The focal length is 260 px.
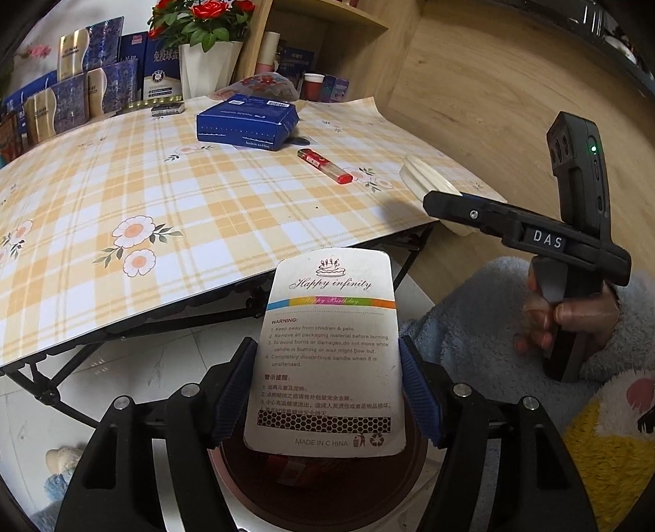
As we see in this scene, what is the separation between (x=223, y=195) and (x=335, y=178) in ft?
0.44

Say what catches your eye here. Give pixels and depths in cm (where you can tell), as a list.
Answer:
- dark red trash bin (323, 495)
- white candle packaging card (327, 350): 10.3 cm
- blue fluffy rug (472, 321): 28.3 cm

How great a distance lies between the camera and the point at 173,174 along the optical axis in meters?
0.23

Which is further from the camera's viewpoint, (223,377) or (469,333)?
(469,333)

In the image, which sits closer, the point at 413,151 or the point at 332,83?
the point at 413,151

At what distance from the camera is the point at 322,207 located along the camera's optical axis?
245 mm

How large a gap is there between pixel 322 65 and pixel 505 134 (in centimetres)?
76.1

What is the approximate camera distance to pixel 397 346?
0.352ft

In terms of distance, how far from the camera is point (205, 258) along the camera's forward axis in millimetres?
164

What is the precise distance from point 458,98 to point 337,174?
65.1 centimetres

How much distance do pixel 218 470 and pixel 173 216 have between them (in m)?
0.25

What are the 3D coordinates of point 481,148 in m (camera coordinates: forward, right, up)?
(0.600, 0.458, 0.354)

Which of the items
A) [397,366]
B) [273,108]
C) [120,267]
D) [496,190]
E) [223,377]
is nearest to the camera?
[223,377]

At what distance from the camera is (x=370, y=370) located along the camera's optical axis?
0.10 meters

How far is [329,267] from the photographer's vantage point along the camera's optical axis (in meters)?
0.13

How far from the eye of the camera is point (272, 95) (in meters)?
0.37

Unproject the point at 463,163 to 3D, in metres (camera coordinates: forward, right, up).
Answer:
(0.665, 0.420, 0.320)

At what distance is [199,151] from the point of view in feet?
0.89
